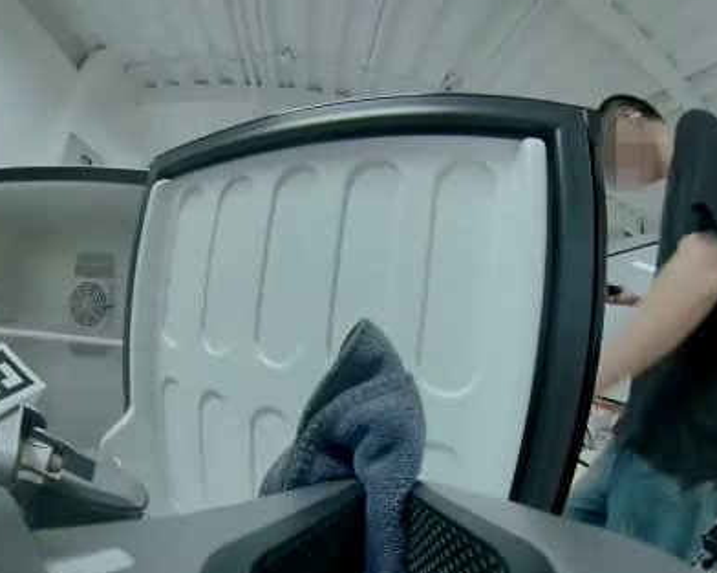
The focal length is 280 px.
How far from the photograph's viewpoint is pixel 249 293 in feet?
0.69

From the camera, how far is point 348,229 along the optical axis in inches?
7.48

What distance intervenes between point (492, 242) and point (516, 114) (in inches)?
3.43

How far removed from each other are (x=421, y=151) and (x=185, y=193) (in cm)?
22.6

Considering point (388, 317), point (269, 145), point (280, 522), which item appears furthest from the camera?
point (269, 145)

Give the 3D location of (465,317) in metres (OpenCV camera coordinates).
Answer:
(0.063, 0.017, 0.155)

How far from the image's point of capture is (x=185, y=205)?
257mm

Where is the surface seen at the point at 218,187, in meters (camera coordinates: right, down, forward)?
(-0.126, -0.092, 0.242)

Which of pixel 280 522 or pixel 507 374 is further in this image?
pixel 507 374

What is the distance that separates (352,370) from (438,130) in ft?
0.54

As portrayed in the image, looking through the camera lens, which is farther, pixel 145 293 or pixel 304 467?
pixel 145 293

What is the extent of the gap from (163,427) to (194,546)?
10.53 inches

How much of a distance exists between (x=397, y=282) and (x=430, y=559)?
0.472 feet

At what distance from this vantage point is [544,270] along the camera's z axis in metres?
0.13

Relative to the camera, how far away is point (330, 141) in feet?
0.67

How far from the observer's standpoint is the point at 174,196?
261mm

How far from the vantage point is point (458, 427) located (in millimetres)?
144

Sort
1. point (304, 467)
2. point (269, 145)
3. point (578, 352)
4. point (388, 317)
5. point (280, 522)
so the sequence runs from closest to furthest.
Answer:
1. point (280, 522)
2. point (304, 467)
3. point (578, 352)
4. point (388, 317)
5. point (269, 145)

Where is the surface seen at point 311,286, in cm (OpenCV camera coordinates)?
(-3.2, 0.0, 19.2)

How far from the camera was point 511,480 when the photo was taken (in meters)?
0.12

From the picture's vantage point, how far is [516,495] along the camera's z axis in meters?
0.12

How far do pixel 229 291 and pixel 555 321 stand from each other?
9.01 inches
